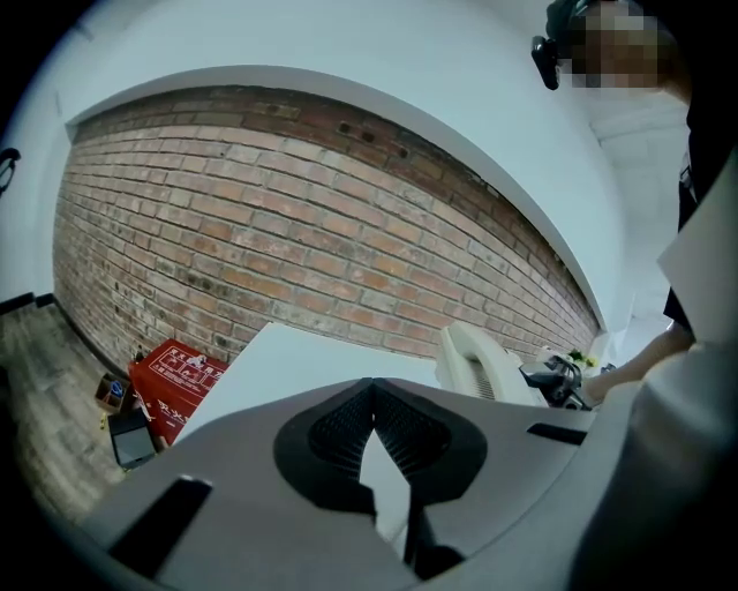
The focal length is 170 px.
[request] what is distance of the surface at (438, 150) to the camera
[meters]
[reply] about 0.45 m
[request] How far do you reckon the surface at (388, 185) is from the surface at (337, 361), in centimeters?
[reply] about 52 cm
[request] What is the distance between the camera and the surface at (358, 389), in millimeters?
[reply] about 93 mm
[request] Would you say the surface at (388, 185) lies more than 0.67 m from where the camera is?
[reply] no
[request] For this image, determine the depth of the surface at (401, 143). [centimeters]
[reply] about 43 cm
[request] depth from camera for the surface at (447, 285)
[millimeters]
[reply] about 568 mm
